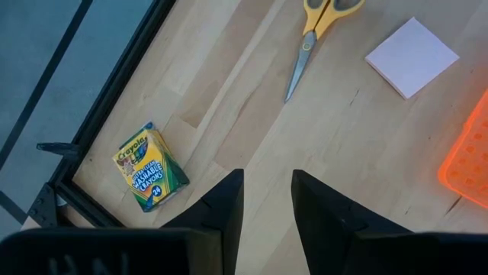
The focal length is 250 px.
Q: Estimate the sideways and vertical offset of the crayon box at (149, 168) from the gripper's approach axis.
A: Aligning the claw with the crayon box at (149, 168) in the gripper frame takes 147 mm to the left and 101 mm down.
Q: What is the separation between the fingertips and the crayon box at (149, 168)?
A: Right now, the crayon box is 281 mm from the gripper tips.
